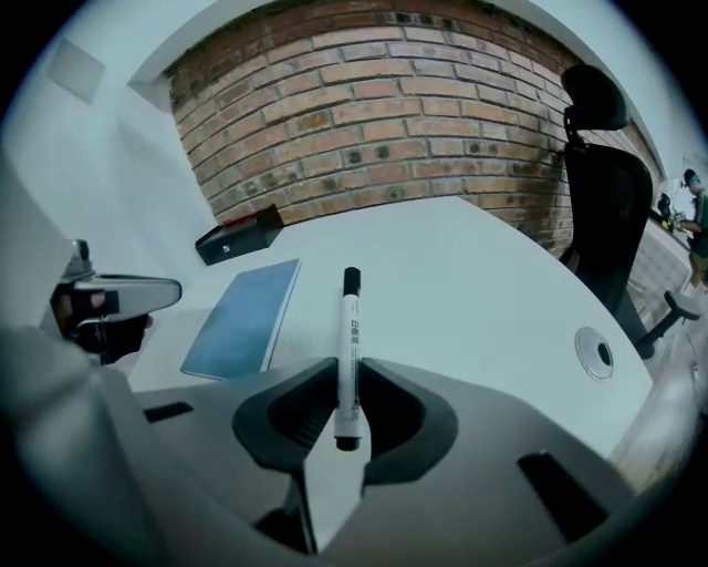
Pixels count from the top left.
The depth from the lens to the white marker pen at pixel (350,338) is 12.1 centimeters.
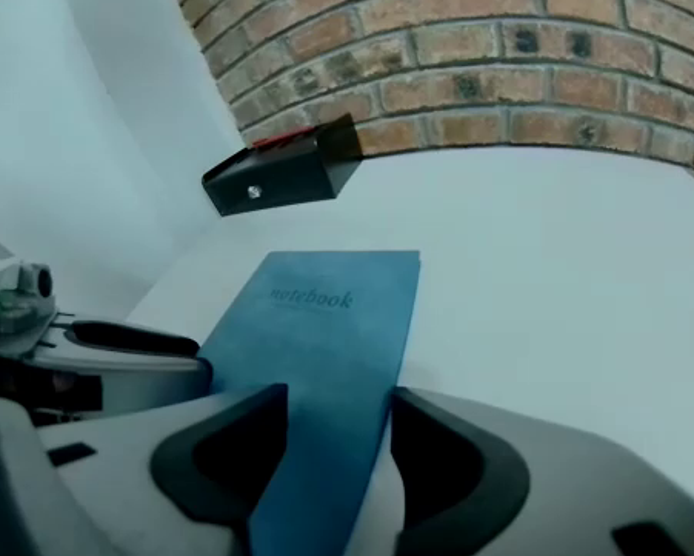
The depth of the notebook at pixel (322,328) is 14.8 centimeters.
